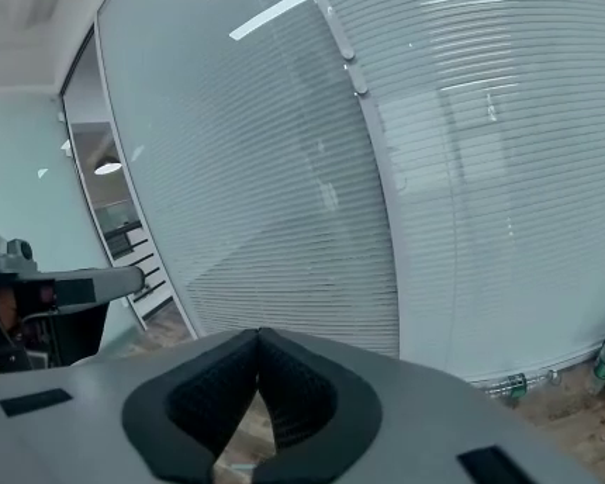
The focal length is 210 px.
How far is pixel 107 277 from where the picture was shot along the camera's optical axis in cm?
12.1

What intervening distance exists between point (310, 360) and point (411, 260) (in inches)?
23.37

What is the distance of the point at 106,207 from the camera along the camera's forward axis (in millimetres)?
2572

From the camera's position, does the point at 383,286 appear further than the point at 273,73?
Yes

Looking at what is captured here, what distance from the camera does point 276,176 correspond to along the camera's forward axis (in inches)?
24.47

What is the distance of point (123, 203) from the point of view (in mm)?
2773

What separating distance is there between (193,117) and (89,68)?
1.549 m

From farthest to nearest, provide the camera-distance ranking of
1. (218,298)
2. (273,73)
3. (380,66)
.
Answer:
1. (218,298)
2. (273,73)
3. (380,66)

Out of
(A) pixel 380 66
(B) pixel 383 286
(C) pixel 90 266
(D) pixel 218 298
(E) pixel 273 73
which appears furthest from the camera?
(C) pixel 90 266

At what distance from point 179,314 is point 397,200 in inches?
80.70

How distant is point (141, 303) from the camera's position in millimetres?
1786

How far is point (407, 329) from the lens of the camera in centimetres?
68.0

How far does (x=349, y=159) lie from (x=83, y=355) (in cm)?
62.6

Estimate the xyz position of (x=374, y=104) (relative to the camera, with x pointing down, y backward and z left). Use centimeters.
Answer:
(-33.1, -46.4, -19.0)

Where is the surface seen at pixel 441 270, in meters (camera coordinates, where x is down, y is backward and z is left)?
(0.086, -0.576, -0.397)

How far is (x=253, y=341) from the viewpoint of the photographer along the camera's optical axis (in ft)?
0.341

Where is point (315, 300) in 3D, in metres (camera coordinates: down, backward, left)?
(0.209, -0.761, -0.051)

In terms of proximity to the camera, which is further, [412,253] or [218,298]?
[218,298]

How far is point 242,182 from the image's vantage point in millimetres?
661

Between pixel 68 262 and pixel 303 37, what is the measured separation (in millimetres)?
2049

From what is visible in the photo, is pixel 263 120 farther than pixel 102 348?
No

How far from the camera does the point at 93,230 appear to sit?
123.7 cm

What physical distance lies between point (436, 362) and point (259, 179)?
903mm
